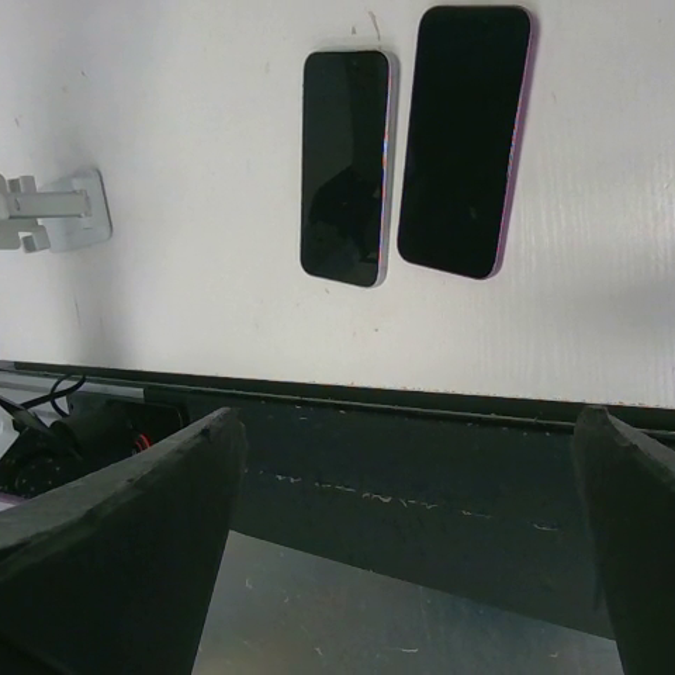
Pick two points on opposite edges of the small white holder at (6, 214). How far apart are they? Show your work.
Real span ≈ 6.4 cm
Edge pixels: (24, 249), (25, 176)
Apparent span = sqrt((25 - 24)^2 + (249 - 176)^2) = 73 px
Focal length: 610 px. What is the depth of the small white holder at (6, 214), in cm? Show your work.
Distance = focal length * real span / apparent span = 610 * 6.4 / 73 = 53.5 cm
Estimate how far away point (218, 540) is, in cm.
13.0
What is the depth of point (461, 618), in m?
0.429
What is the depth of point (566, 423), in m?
0.357
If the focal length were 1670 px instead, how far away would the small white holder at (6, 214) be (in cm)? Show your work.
Distance = focal length * real span / apparent span = 1670 * 6.4 / 73 = 146.4 cm
